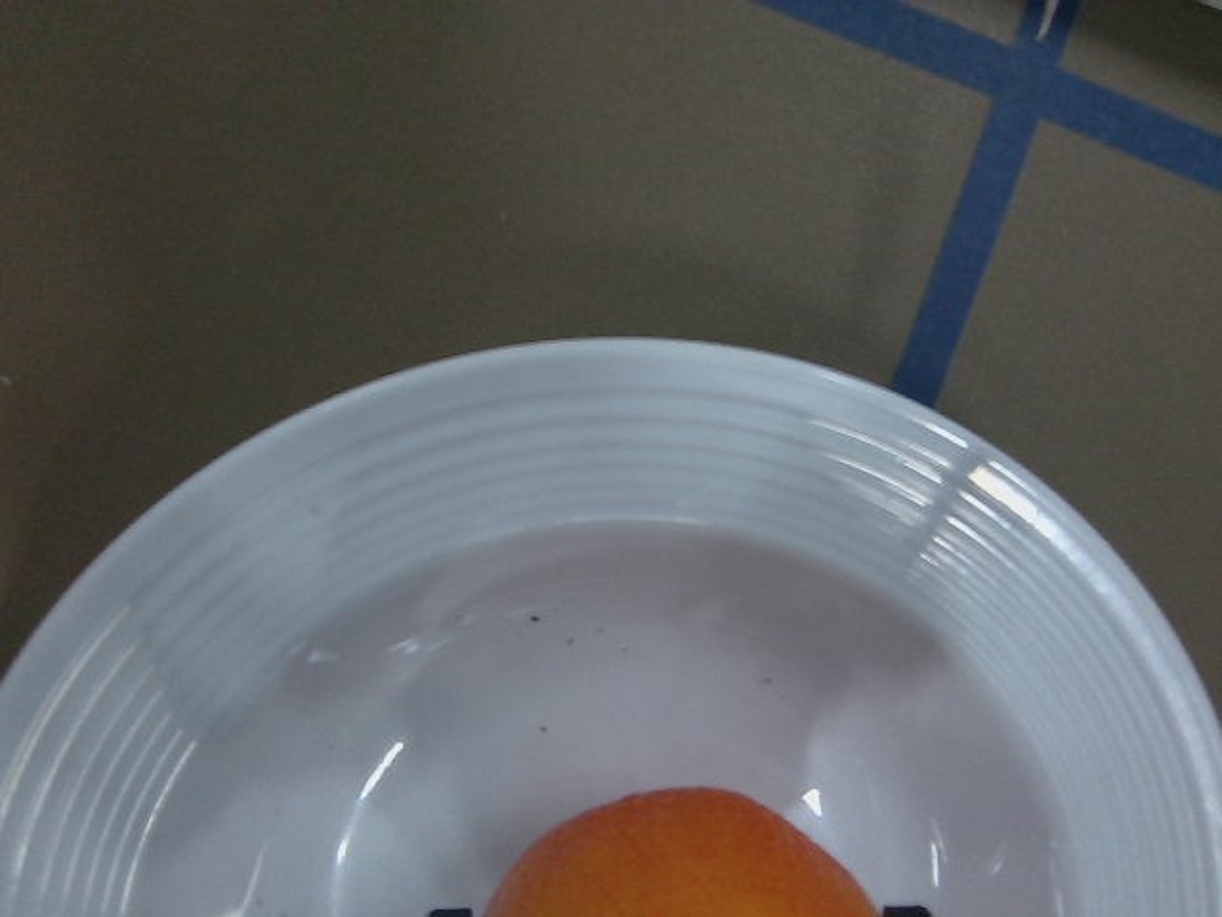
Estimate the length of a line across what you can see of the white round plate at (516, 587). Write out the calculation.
Physical size ≈ 16.9 cm
Opposite edges: (42, 628), (1167, 628)
Size in the image = 1167 - 42 = 1125 px
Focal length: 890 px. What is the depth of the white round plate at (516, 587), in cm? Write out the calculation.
Distance from the camera = focal length × physical size / size in the image = 890 × 16.9 / 1125 = 13.4 cm
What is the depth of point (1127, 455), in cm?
17.5
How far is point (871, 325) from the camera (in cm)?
16.8
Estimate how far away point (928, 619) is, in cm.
14.3
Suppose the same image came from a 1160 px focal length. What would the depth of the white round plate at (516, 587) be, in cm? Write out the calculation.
Distance from the camera = focal length × physical size / size in the image = 1160 × 16.9 / 1125 = 17.4 cm
